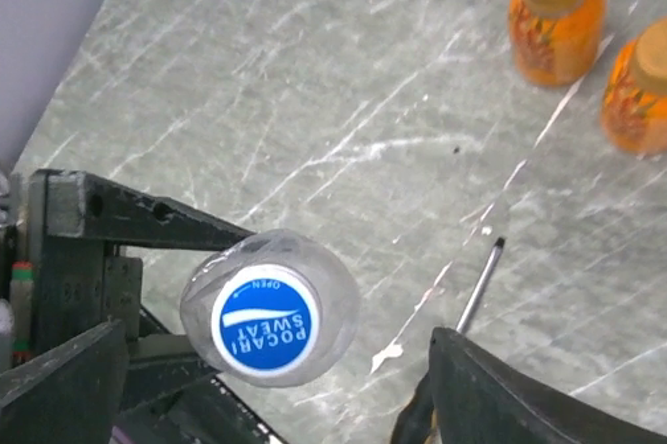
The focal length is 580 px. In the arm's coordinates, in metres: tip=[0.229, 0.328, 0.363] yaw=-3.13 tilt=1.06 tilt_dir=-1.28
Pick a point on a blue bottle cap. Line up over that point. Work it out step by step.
Blue bottle cap: pixel (265, 319)
Where the gripper would land: (277, 336)
Offset right in the picture ≈ -0.003 m
Offset up in the picture ≈ 0.004 m
Picture right, in the arm's axes = (cos(yaw), sin(yaw)) = (cos(-3.13), sin(-3.13)) = (-1.000, -0.012)
Picture up, in the arm's axes = (-sin(yaw), cos(yaw)) = (0.012, -1.000)
Move = offset right × picture right + offset up × picture up = -0.003 × (-1.000, -0.012) + 0.004 × (0.012, -1.000) = (0.003, -0.004) m
New position = tip + move = (0.229, 0.328) + (0.003, -0.004) = (0.232, 0.324) m
Distance to move = √(0.003² + (-0.004)²) = 0.005 m
Lined up to begin with (within 0.02 m)? 0.005 < 0.02, so yes
